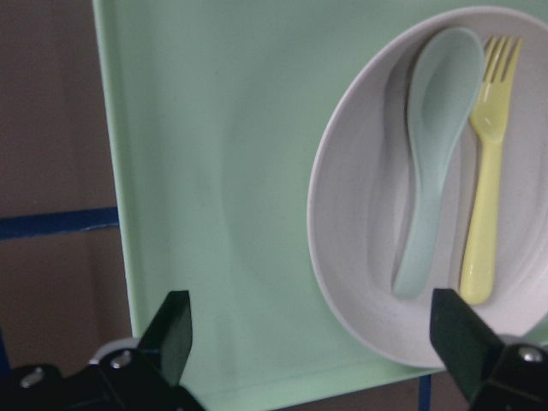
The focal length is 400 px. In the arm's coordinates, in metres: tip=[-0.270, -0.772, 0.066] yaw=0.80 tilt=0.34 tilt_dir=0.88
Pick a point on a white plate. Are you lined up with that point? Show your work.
White plate: at (360, 193)
Going straight down, the gripper lands at: (266, 256)
Gap right in the picture ≈ 0.052 m
Gap up in the picture ≈ 0.032 m
Picture right, in the arm's axes = (cos(yaw), sin(yaw)) = (cos(0.80), sin(0.80)) = (0.697, 0.717)
Picture up, in the arm's axes = (-sin(yaw), cos(yaw)) = (-0.717, 0.697)
Move = gap right × picture right + gap up × picture up = 0.052 × (0.697, 0.717) + 0.032 × (-0.717, 0.697) = (0.013, 0.060) m
Goal = tip + move = (-0.270, -0.772) + (0.013, 0.060) = (-0.257, -0.712) m
Distance to move = √(0.013² + 0.060²) = 0.061 m
Lined up (within 0.02 m)? 0.061 ≥ 0.02, so no
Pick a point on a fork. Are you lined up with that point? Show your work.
Fork: at (491, 109)
Going straight down, the gripper lands at: (266, 256)
Gap right in the picture ≈ 0.128 m
Gap up in the picture ≈ 0.077 m
Picture right, in the arm's axes = (cos(yaw), sin(yaw)) = (cos(0.80), sin(0.80)) = (0.697, 0.717)
Picture up, in the arm's axes = (-sin(yaw), cos(yaw)) = (-0.717, 0.697)
Move = gap right × picture right + gap up × picture up = 0.128 × (0.697, 0.717) + 0.077 × (-0.717, 0.697) = (0.034, 0.145) m
Goal = tip + move = (-0.270, -0.772) + (0.034, 0.145) = (-0.236, -0.627) m
Distance to move = √(0.034² + 0.145²) = 0.149 m
Lined up (within 0.02 m)? 0.149 ≥ 0.02, so no
